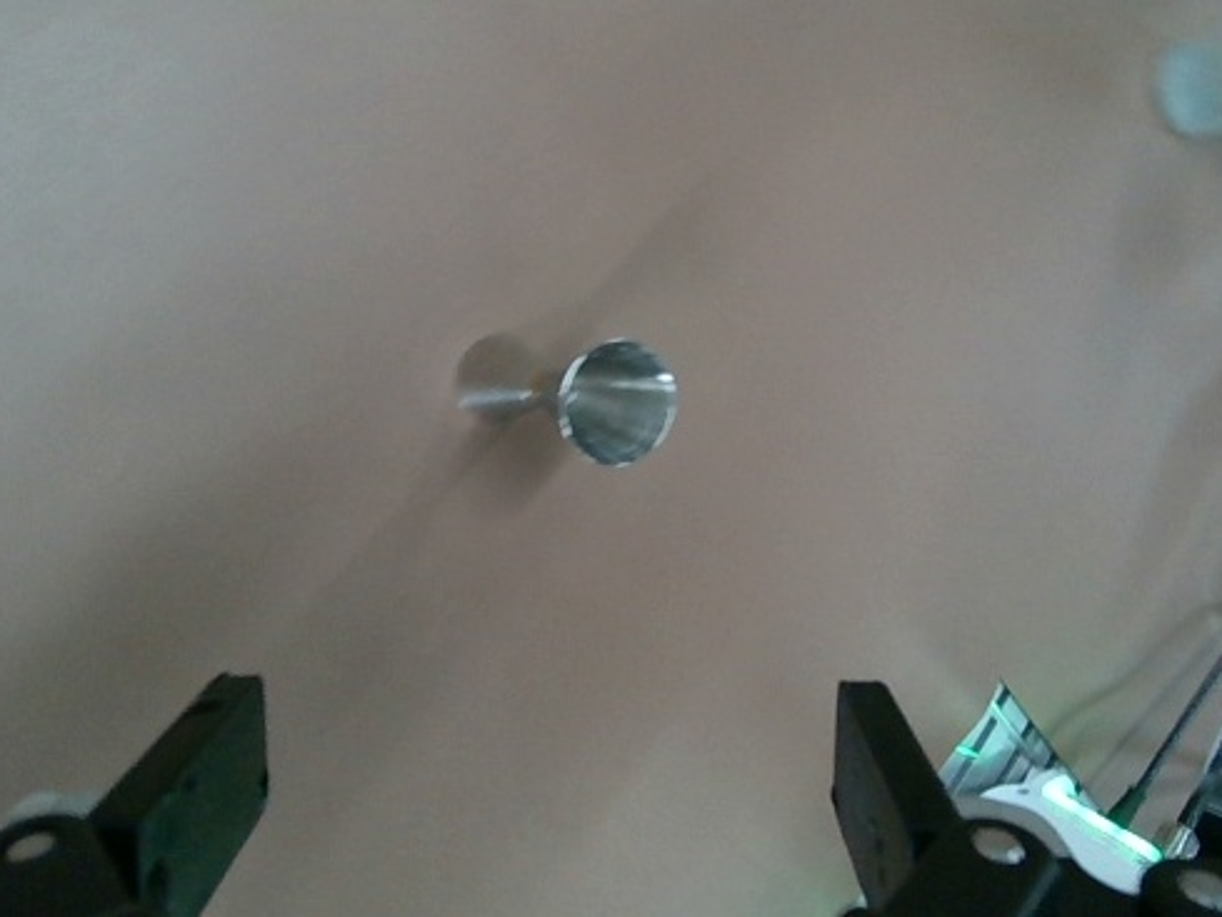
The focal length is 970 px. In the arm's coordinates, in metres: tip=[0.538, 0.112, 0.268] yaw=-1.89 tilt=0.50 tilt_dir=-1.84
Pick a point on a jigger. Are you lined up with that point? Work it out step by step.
Jigger: at (588, 401)
Going straight down, the gripper lands at: (275, 446)
Error right in the image: about 0.102 m
Error up in the image: about 0.021 m
Image right, in the arm's axes = (cos(yaw), sin(yaw)) = (cos(-1.89), sin(-1.89)) = (-0.314, -0.949)
Image up, in the arm's axes = (-sin(yaw), cos(yaw)) = (0.949, -0.314)
Move = error right * image right + error up * image up = 0.102 * (-0.314, -0.949) + 0.021 * (0.949, -0.314) = (-0.012, -0.103) m
Target = tip + move = (0.538, 0.112) + (-0.012, -0.103) = (0.526, 0.009) m
Distance to move = sqrt((-0.012)^2 + (-0.103)^2) = 0.104 m
Lined up (within 0.02 m)? 0.104 >= 0.02, so no
